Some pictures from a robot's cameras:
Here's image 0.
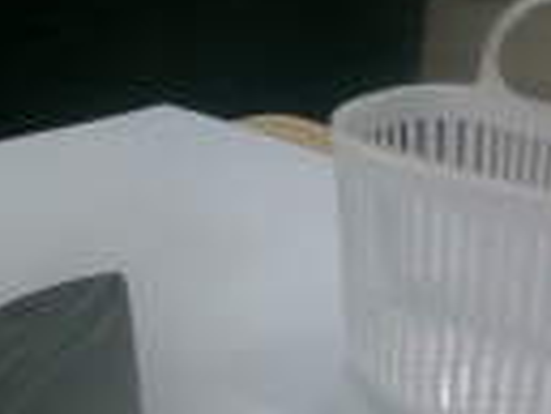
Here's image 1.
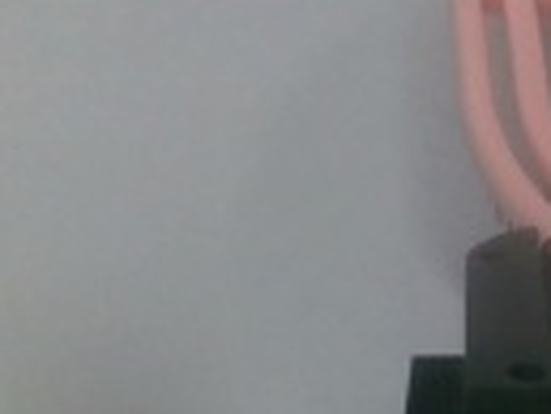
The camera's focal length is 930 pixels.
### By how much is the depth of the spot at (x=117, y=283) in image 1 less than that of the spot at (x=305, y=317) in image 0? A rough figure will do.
18 cm

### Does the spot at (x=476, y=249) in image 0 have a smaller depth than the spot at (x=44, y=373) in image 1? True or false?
false

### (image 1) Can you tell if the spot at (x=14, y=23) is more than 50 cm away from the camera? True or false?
false

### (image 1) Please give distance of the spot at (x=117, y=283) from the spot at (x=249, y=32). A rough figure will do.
roughly 7 cm

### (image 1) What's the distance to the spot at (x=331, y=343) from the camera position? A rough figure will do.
roughly 18 cm

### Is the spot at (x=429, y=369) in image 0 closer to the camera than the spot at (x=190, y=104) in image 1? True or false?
false

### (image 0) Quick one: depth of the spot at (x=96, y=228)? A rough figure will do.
roughly 48 cm

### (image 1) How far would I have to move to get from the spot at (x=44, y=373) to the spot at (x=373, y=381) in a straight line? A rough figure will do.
roughly 7 cm

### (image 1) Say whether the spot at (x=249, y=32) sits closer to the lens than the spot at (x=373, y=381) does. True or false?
false

